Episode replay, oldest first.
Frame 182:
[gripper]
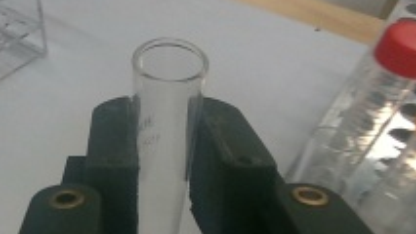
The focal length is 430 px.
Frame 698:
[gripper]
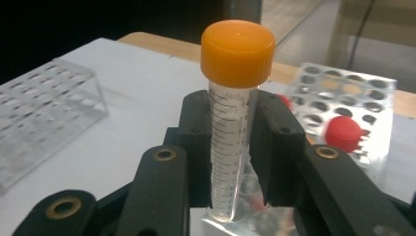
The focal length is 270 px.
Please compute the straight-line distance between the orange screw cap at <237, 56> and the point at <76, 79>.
320 mm.

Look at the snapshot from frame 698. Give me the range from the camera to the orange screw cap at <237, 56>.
64 mm.

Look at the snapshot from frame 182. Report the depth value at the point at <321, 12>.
497 mm.

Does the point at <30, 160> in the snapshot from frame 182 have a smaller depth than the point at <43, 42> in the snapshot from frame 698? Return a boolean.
True

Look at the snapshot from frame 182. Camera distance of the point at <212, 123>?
93 mm.

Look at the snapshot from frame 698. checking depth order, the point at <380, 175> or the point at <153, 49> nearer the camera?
The point at <380, 175>.

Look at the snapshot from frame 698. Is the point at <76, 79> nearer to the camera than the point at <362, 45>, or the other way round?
The point at <76, 79>.

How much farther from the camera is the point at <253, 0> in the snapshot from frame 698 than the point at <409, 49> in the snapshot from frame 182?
1679 mm.

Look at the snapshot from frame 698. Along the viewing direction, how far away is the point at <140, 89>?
432 mm.

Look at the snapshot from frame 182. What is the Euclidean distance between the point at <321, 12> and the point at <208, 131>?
439 mm.

